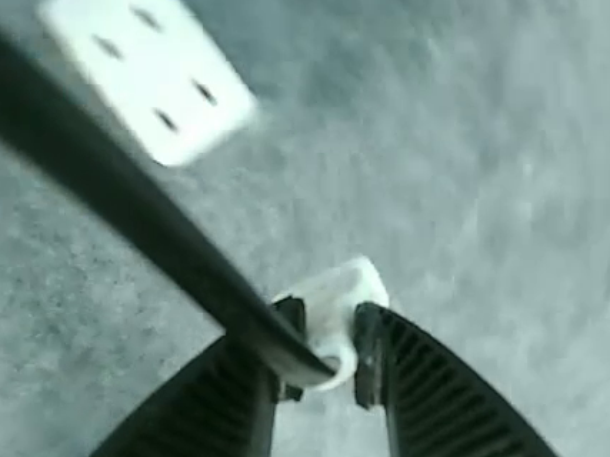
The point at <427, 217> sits 0.199 metres from the camera.
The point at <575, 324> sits 0.211 metres from the camera.
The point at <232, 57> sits 0.184 metres from the camera.
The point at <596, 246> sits 0.203 metres from the camera.
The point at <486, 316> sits 0.209 metres from the camera.
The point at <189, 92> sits 0.177 metres from the camera.
